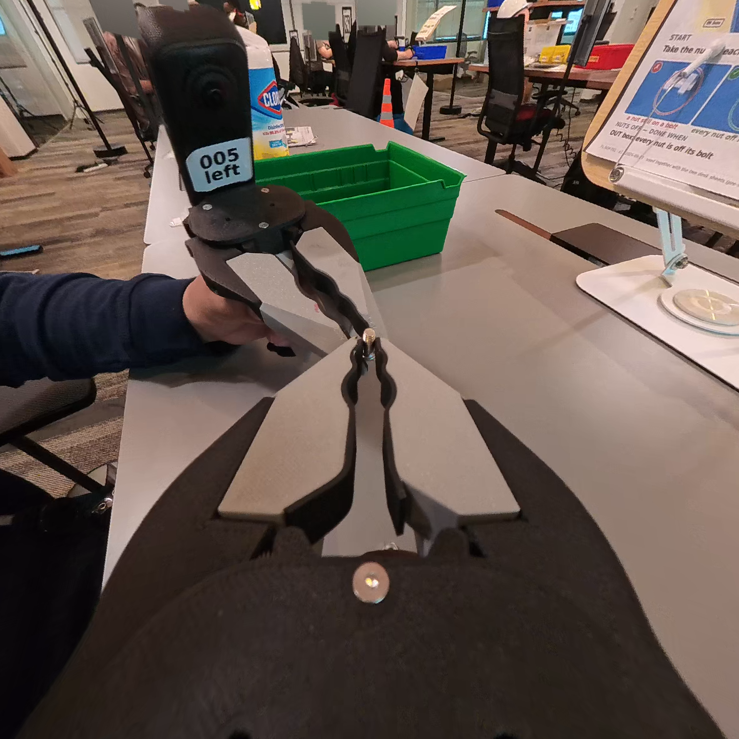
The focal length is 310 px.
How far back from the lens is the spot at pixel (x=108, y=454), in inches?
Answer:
The camera is 43.2 in from the spot at pixel (x=108, y=454).
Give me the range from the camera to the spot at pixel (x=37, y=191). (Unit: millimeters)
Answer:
I'd say 3139 mm.
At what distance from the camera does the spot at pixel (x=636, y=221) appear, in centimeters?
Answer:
That's 51.1 cm.
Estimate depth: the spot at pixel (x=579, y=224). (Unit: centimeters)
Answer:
51.5 cm or so.
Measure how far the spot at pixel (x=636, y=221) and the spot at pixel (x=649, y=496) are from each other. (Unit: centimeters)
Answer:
Around 50.8 cm.
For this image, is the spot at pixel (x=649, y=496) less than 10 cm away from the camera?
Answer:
Nope
